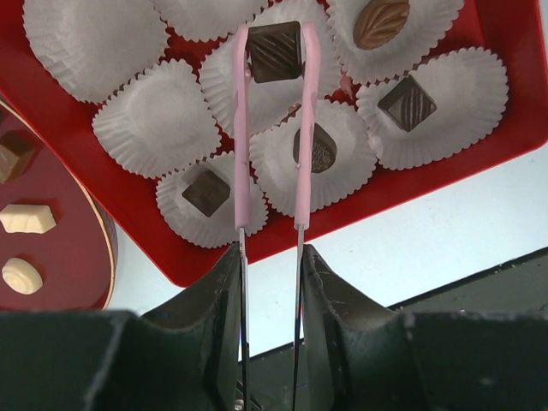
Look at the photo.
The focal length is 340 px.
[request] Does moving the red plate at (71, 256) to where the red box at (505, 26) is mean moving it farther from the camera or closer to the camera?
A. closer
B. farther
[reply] A
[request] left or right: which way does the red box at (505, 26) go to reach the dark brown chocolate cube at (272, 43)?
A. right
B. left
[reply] B
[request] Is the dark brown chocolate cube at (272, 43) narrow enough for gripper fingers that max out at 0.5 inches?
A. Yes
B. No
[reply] B
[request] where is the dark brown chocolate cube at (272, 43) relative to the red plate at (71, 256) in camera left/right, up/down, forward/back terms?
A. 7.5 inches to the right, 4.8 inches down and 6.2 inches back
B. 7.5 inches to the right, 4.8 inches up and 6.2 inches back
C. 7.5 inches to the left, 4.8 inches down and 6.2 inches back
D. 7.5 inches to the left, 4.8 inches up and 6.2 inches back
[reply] B
